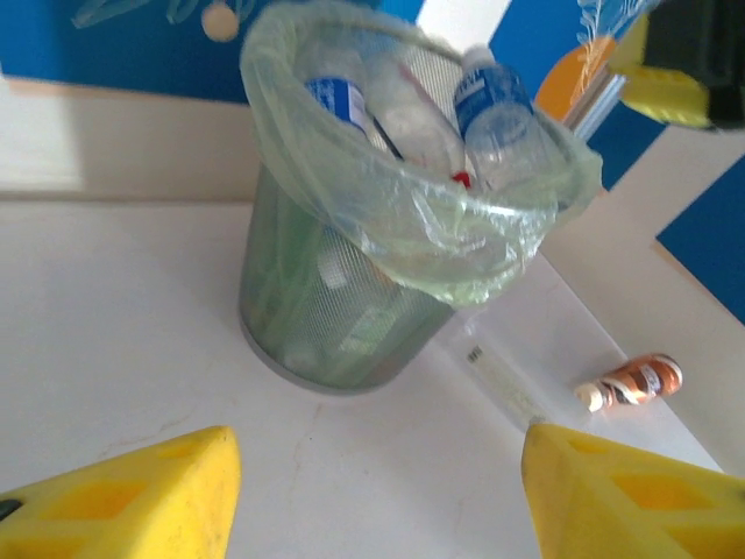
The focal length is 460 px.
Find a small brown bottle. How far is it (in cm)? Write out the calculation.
Position in the image: (647, 377)
Opposite edges: (622, 366), (636, 404)
Apparent size = sqrt((636 - 622)^2 + (404 - 366)^2) = 40 px
Physical size ≈ 5.1 cm
Depth = focal length * physical size / apparent size = 460 * 5.1 / 40 = 58.6 cm
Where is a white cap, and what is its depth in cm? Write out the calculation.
Position in the image: (480, 55)
Opposite edges: (462, 60), (491, 53)
Apparent size = sqrt((491 - 462)^2 + (60 - 53)^2) = 30 px
Physical size ≈ 2.7 cm
Depth = focal length * physical size / apparent size = 460 * 2.7 / 30 = 41.4 cm
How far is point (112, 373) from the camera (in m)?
0.405
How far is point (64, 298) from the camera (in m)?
0.436
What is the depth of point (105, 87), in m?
0.465
